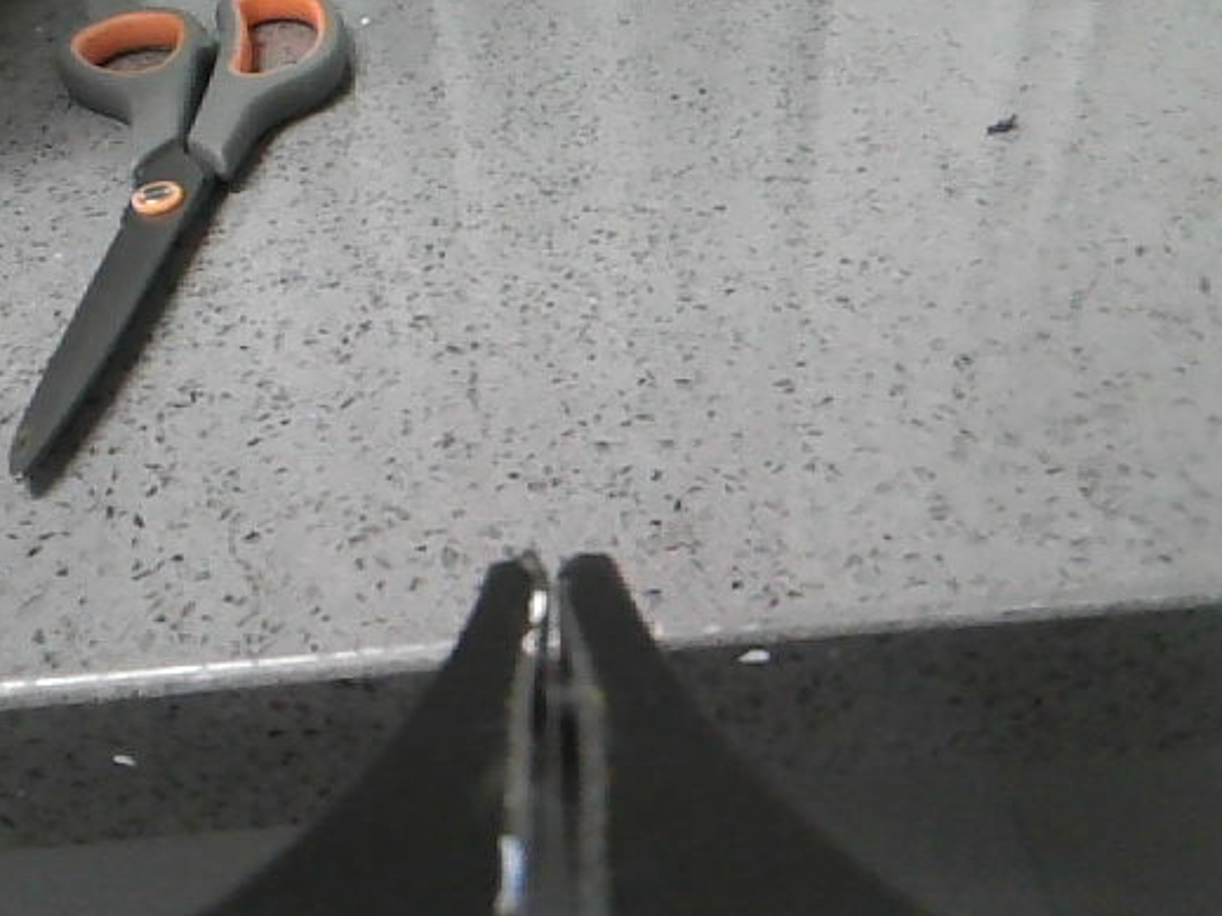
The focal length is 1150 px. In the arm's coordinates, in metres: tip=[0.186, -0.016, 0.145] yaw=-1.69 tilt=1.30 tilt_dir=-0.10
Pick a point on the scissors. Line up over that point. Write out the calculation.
Scissors: at (163, 107)
Spot straight below the gripper: (585, 843)
Offset right in the picture ≈ -0.093 m
Offset up in the picture ≈ 0.184 m
Picture right, in the arm's axes = (cos(yaw), sin(yaw)) = (cos(-1.69), sin(-1.69)) = (-0.119, -0.993)
Picture up, in the arm's axes = (-sin(yaw), cos(yaw)) = (0.993, -0.119)
Move = offset right * picture right + offset up * picture up = -0.093 * (-0.119, -0.993) + 0.184 * (0.993, -0.119) = (0.194, 0.070) m
Goal = tip + move = (0.186, -0.016) + (0.194, 0.070) = (0.380, 0.054) m
Length of the move = sqrt(0.194^2 + 0.070^2) = 0.206 m
Lined up already (within 0.02 m)? 0.206 >= 0.02, so no
